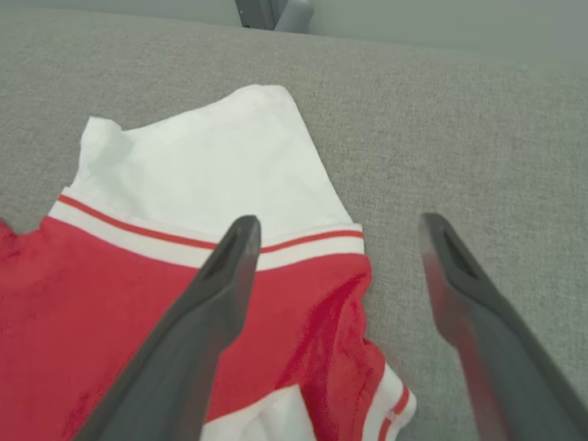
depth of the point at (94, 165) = 233 millimeters
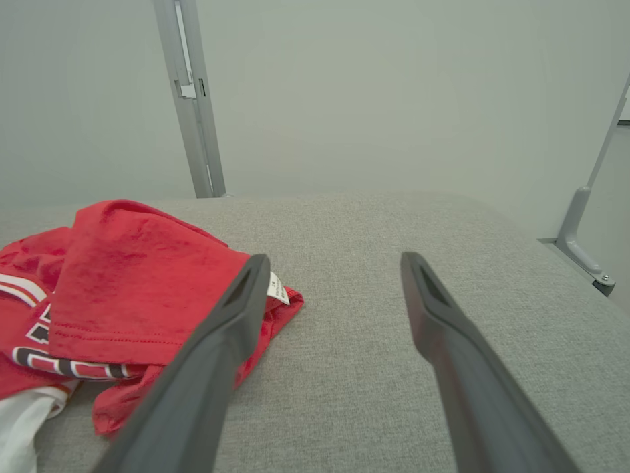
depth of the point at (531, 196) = 867 millimeters
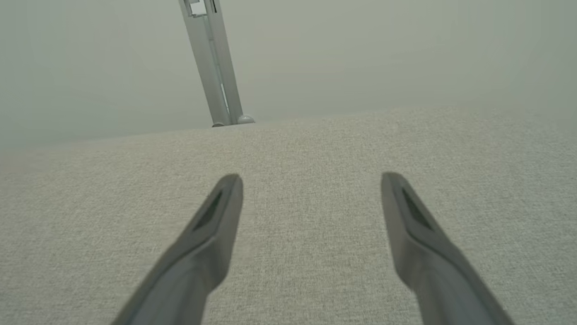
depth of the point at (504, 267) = 228 millimeters
